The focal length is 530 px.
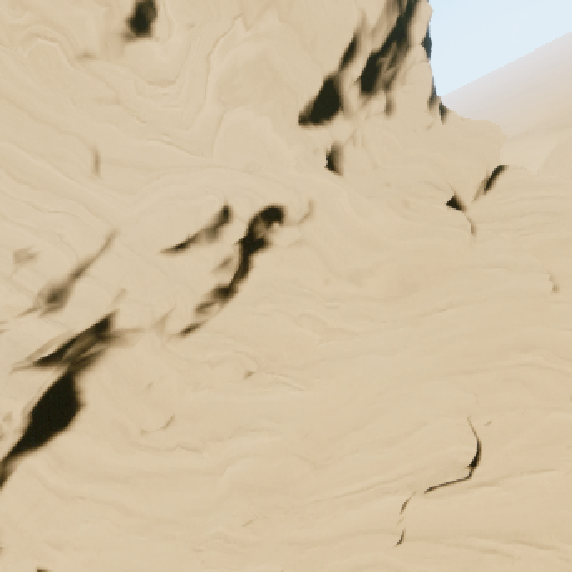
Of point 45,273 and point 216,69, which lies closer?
point 45,273

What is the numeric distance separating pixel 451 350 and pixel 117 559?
1599cm

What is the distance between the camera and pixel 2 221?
22970 millimetres

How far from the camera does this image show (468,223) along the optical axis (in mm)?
25528

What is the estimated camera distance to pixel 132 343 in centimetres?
2367

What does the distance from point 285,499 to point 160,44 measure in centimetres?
2261

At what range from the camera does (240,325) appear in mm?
24199

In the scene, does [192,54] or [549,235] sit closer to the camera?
[549,235]

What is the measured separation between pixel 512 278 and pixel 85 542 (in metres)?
21.0

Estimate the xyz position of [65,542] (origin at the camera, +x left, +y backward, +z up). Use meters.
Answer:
(9.21, -21.51, -10.79)

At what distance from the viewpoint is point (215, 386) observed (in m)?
23.6

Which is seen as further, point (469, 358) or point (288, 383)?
point (288, 383)

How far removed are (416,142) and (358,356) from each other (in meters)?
12.0

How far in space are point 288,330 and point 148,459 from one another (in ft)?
27.6

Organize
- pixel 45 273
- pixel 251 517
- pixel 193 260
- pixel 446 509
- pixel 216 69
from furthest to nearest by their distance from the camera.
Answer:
pixel 216 69 → pixel 193 260 → pixel 45 273 → pixel 251 517 → pixel 446 509

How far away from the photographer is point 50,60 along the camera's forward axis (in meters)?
27.5

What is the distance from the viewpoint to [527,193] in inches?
1063

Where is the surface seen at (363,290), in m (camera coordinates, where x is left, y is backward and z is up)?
(-3.68, -25.07, -0.32)

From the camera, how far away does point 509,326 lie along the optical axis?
20753mm

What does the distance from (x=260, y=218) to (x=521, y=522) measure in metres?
16.2

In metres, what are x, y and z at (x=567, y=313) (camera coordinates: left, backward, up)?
(-11.42, -20.81, -1.15)

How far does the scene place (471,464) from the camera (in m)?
18.0

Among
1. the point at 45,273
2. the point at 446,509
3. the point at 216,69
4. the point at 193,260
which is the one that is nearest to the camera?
the point at 446,509
